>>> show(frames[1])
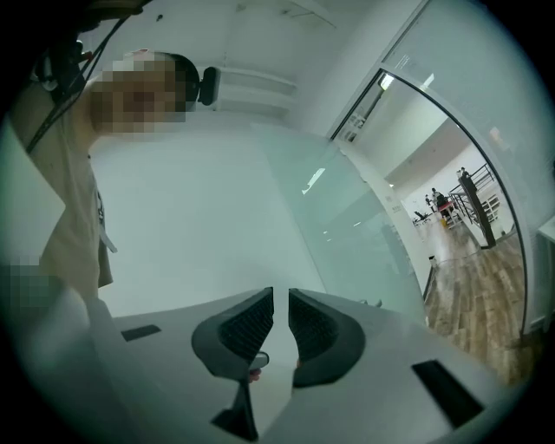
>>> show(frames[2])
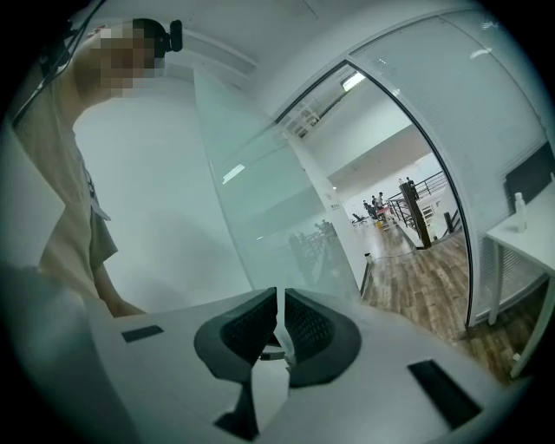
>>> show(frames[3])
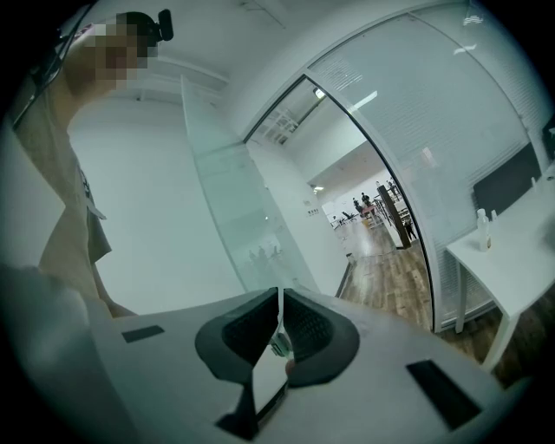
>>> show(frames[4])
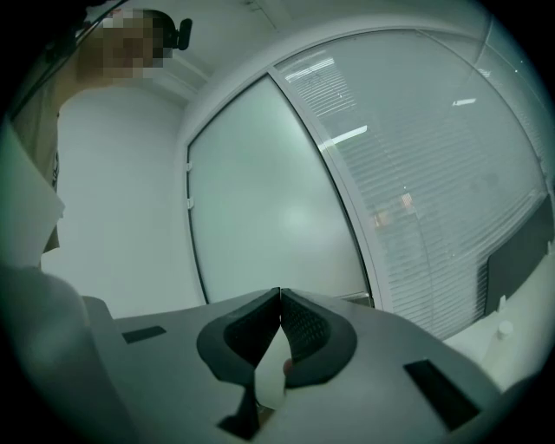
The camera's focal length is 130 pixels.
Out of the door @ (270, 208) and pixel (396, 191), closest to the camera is pixel (396, 191).
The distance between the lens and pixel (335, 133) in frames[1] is 3.7 feet.
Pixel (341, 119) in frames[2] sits 6.9 feet from the camera.
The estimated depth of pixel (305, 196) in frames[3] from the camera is 8.2 feet.
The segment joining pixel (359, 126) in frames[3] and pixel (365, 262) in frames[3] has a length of 8.7 feet.
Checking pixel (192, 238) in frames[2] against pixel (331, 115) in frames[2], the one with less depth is pixel (192, 238) in frames[2].
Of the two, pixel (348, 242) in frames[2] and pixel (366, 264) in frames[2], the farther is pixel (366, 264) in frames[2].
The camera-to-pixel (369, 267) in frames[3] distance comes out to 7.0 feet.
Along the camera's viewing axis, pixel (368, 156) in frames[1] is 7.6 feet out.
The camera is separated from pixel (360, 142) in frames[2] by 6.6 feet.
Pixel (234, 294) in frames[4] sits 1.9 feet from the camera.
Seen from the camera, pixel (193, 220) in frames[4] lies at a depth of 2.6 feet.
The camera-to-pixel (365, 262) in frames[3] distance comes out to 7.9 feet.
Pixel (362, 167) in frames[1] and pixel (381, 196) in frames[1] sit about 2.0 feet from each other.
